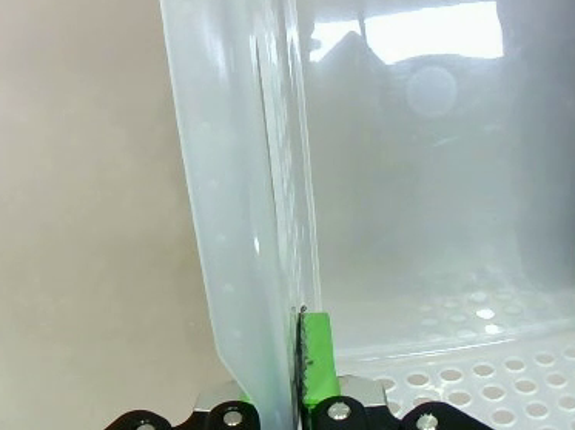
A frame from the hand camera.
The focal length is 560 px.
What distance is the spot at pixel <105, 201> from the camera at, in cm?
That's 19.9cm.

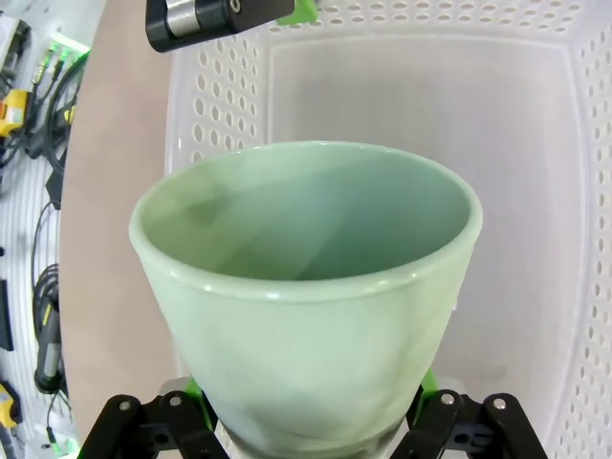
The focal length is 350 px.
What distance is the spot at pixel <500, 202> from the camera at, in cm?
That's 17.0cm.

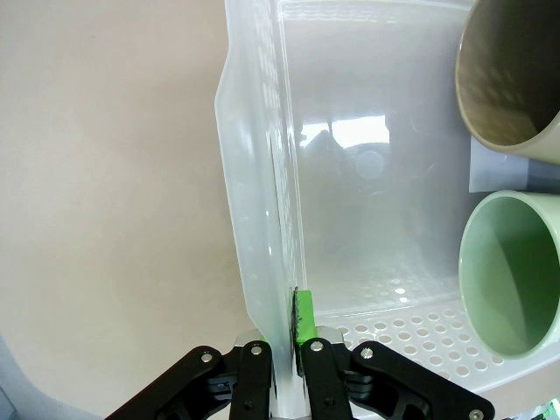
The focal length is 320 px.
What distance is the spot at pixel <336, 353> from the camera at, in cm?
That's 9.8cm.

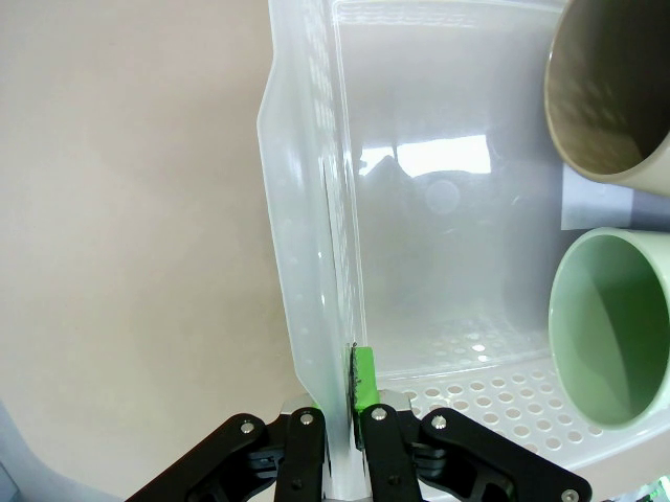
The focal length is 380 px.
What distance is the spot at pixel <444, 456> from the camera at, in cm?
That's 8.8cm.

